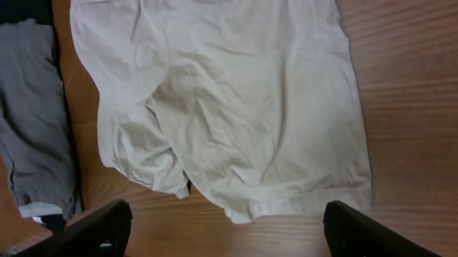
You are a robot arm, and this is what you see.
**Where along the depth axis is the cloth located at (x=223, y=75), counting from the camera in centimeters? Round it.**
About 39 cm.

